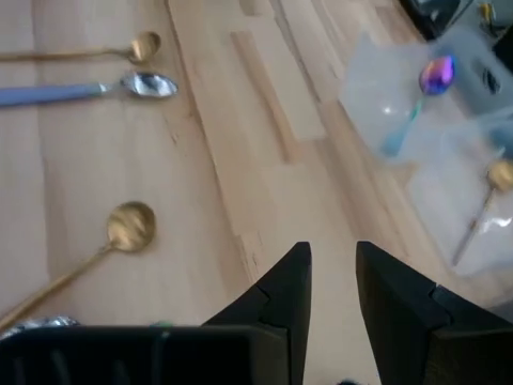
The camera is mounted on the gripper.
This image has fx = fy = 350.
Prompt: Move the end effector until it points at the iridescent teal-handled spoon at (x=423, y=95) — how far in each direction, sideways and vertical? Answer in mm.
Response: 153 millimetres right, then 16 millimetres up

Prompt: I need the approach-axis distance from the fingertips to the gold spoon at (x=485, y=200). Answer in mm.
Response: 298 millimetres

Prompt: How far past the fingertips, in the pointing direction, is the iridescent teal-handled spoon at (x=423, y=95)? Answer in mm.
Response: 402 millimetres

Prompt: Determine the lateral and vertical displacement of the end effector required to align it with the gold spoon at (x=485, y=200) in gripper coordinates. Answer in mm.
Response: 209 millimetres right, then 99 millimetres down

